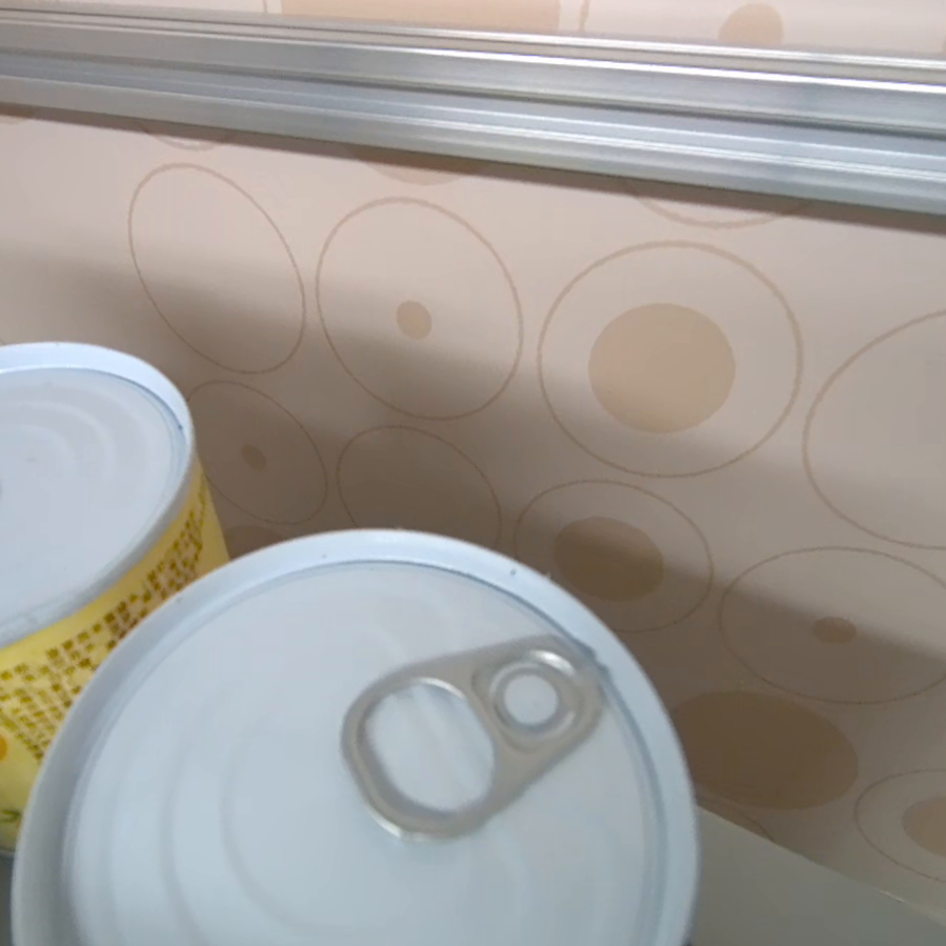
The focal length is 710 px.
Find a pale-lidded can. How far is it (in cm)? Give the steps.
Location: (355, 897)
Edges: (15, 866), (697, 866)
Span in the image = 697 - 15 = 682 px
Physical span ~ 7.2 cm
Distance from the camera = focal length * physical span / span in the image = 710 * 7.2 / 682 = 7.5 cm
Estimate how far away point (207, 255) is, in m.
0.356
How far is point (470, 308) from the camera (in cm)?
31.5
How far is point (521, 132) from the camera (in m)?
0.226
